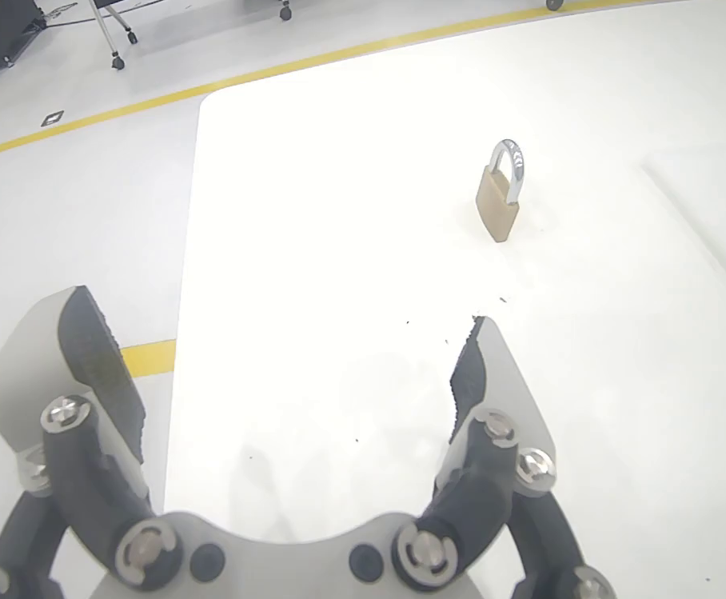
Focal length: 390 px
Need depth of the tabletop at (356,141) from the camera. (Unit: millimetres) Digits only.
368
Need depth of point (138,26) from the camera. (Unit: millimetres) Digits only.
2456
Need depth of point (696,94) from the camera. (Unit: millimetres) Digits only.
370
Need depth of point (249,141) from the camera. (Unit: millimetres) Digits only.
380
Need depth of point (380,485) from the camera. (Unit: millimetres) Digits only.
211
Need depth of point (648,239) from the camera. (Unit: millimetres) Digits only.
289
